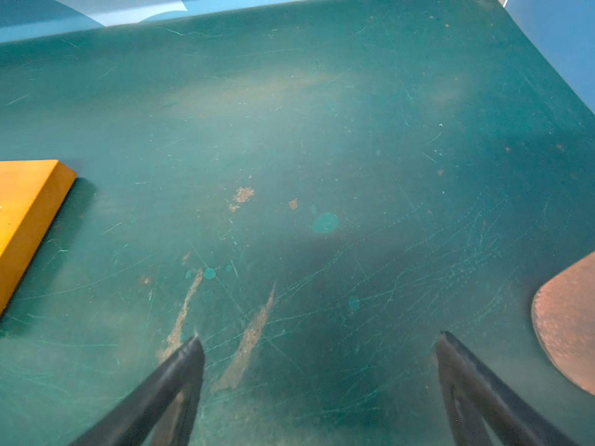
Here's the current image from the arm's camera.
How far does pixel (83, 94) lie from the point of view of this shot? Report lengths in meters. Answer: roughly 0.275 meters
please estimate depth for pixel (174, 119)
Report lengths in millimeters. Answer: roughly 242 millimeters
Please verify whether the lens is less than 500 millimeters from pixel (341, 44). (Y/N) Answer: Y
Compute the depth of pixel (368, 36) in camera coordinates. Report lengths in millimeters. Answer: roughly 265 millimeters
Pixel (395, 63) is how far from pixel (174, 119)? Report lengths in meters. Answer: roughly 0.225 meters
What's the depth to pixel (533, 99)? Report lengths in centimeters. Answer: roughly 20.3 centimeters
